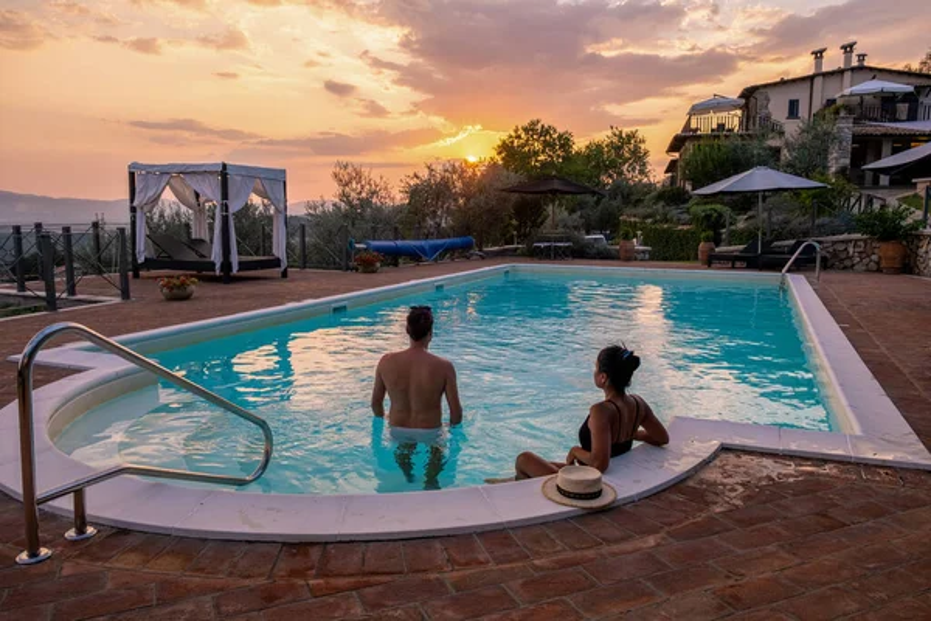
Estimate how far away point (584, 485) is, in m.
2.910
